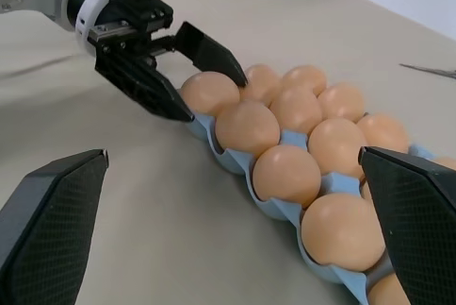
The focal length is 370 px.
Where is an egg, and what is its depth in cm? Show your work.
Position in the image: (340, 232)
Edges: (337, 265), (350, 195)
Apparent size = √((350 − 337)² + (265 − 195)²) = 71 px
Real size ≈ 3.5 cm
Depth = focal length × real size / apparent size = 370 × 3.5 / 71 = 18.2 cm
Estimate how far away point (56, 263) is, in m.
0.070
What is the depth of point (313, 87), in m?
0.323
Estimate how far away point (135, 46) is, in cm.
27.5
